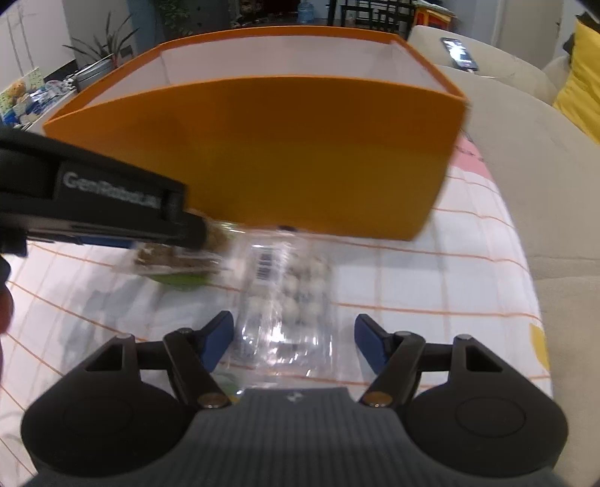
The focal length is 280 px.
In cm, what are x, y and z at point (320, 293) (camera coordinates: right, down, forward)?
(1.4, 2.4, 16.4)

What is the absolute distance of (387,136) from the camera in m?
0.134

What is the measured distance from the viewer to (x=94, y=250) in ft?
0.666

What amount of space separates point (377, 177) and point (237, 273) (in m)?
0.109

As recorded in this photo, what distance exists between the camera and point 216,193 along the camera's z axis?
18.1 centimetres

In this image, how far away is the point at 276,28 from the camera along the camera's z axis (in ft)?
0.798

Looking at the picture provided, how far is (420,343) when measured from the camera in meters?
0.086

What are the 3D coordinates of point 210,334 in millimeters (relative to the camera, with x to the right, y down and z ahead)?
(-33, 31, 101)

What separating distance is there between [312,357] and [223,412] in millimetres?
107

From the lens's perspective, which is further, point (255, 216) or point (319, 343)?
point (255, 216)

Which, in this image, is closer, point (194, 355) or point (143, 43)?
point (194, 355)

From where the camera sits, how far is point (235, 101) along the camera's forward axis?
0.127 meters

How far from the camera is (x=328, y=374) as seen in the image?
146mm

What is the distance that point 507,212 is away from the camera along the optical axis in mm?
229

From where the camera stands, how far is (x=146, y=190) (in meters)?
0.099

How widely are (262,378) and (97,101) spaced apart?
0.277 meters

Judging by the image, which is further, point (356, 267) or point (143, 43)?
point (143, 43)

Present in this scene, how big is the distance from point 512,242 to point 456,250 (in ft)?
0.231

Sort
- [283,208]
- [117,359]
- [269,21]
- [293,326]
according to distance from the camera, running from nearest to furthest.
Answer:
[117,359] → [293,326] → [283,208] → [269,21]

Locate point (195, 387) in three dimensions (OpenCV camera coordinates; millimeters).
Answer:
(-25, 33, 60)

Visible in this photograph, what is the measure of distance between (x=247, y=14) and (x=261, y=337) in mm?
5213

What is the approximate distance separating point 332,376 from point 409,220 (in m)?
0.114

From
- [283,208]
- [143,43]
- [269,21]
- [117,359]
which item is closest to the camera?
[117,359]
